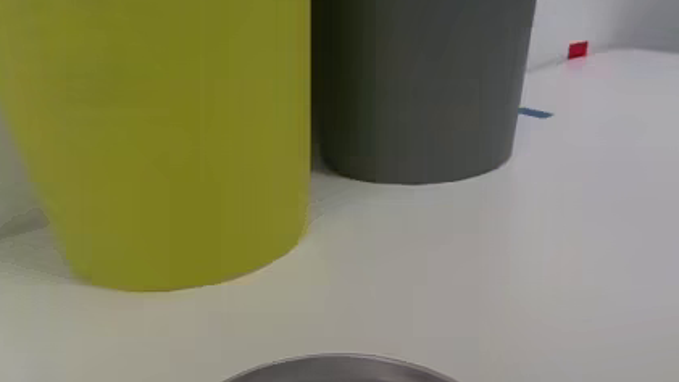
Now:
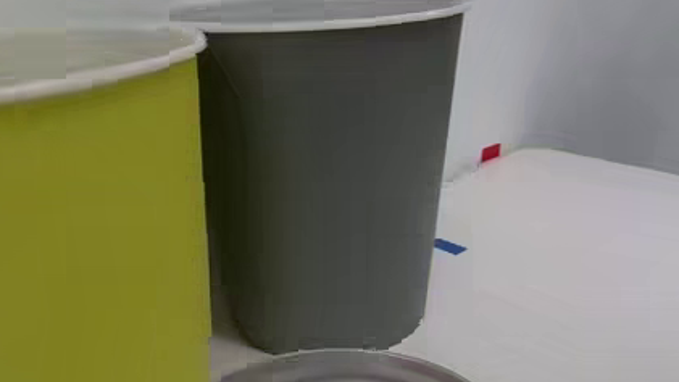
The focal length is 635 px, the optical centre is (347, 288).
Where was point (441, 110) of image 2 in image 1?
out of view
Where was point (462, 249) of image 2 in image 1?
[549, 114]
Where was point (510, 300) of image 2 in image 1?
[599, 147]
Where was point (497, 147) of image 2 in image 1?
[584, 45]
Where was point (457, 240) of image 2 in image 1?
[544, 109]
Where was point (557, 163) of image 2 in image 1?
[648, 59]
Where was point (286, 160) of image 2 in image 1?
out of view
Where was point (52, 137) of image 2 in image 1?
out of view
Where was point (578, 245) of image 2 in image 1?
[671, 111]
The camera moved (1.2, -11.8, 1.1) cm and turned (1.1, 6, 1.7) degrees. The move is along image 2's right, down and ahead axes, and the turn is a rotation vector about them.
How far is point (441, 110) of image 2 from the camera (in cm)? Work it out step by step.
Match in image 1: out of view, so can't triangulate
Depth by eye: about 39.8 cm
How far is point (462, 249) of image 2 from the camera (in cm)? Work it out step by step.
Match in image 1: (549, 114)
Lens distortion: small
With the camera's turn undone = (549, 114) rotated by (-1.1, -6, -1.7) degrees = (472, 127)
Disparity in y = 127 - 249 = -122 px
Pixels from centre = 127 - 288 = -161 px
Depth = (focal length * move down - pixels from centre * move ahead) / disparity = (635 * (-11.8) - (-161) * 1.1) / (-122) = (-7493 - (-177.1)) / (-122) = -7315.9 / (-122) = 60.0 cm
